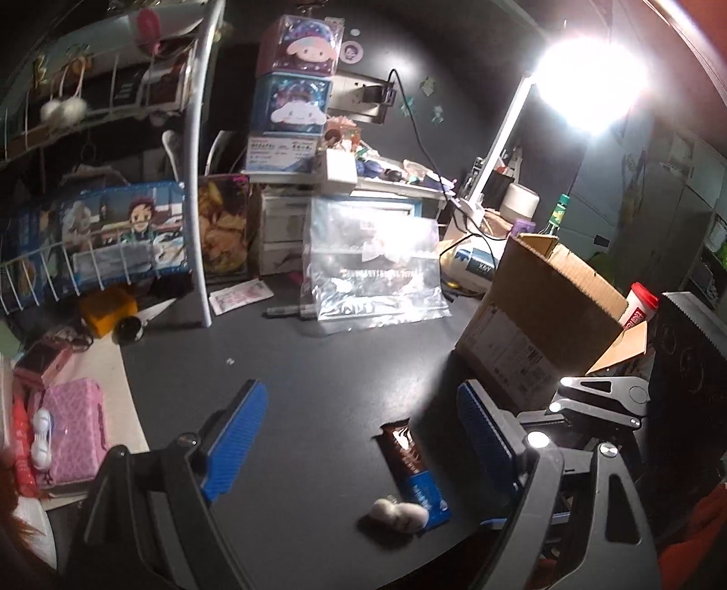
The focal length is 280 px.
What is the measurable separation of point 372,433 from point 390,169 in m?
0.380

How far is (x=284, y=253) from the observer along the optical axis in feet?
1.310

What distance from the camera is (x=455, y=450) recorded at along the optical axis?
250mm

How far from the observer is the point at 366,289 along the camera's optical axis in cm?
37.9

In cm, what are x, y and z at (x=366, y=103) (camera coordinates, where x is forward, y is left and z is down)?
(45.6, -0.9, -41.2)

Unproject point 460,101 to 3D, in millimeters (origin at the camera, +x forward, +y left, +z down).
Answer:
(495, -232, -483)

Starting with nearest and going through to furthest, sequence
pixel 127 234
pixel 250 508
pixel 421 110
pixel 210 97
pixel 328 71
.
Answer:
pixel 250 508
pixel 127 234
pixel 328 71
pixel 210 97
pixel 421 110

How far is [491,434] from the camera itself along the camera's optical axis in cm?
8.1

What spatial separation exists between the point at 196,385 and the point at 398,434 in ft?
0.683

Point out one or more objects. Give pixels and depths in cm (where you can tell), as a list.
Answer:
- small pale fluffy toy (400, 512): 17.2 cm
- bright desk lamp (586, 77)
- white wire rack (191, 159)
- open cardboard box (545, 313): 23.7 cm
- clear zip bag (373, 272)
- red-lidded cup (639, 309)

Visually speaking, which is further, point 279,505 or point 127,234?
point 127,234

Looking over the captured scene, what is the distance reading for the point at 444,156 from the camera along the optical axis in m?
0.584

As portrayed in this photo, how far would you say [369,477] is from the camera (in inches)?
8.49

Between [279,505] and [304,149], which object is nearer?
[279,505]

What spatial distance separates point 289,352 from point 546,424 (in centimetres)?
26.5

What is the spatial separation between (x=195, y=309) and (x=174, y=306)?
0.035 metres

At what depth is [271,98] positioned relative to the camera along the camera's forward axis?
0.262 meters

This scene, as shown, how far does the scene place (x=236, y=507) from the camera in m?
0.165
